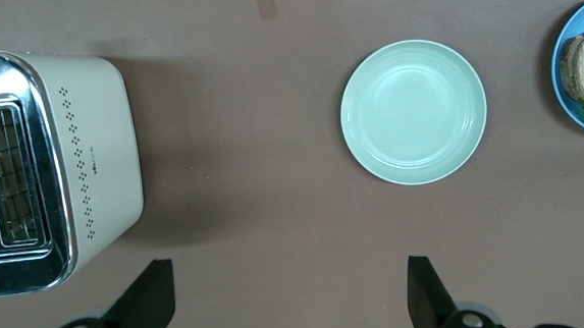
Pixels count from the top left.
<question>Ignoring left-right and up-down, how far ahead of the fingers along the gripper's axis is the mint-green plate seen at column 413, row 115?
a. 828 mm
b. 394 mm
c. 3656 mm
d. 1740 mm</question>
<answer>b</answer>
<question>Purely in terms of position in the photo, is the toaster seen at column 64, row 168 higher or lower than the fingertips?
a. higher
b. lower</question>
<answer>a</answer>
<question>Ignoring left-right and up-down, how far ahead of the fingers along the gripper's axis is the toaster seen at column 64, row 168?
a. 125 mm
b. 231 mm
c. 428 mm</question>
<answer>b</answer>
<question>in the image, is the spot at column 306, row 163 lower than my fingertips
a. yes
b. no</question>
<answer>b</answer>
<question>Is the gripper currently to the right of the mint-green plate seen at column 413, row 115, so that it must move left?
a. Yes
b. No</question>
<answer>b</answer>
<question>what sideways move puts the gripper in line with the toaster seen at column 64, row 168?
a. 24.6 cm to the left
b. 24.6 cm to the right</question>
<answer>a</answer>
